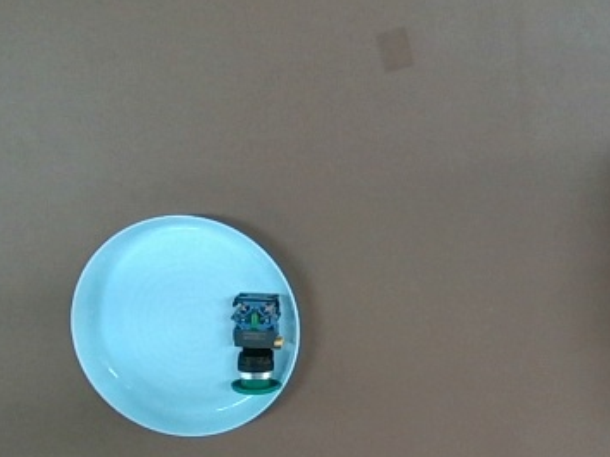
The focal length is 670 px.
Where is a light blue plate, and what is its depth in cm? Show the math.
Pixel: (157, 287)
Endpoints: (71, 325), (298, 325)
Span in the image = 298 - 71 = 227 px
True span ≈ 18.5 cm
Depth = focal length × true span / span in the image = 670 × 18.5 / 227 = 54.6 cm
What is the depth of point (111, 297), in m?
0.547
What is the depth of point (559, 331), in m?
0.555
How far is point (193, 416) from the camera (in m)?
0.564
